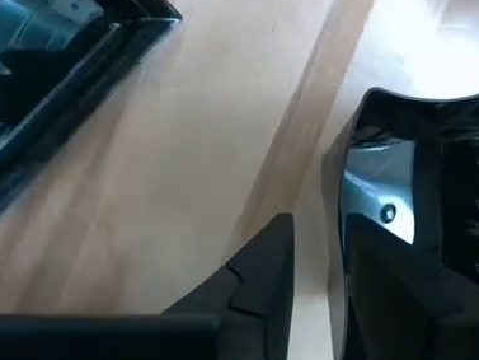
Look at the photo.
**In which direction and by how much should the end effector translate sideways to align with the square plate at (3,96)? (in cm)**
7.2 cm to the left

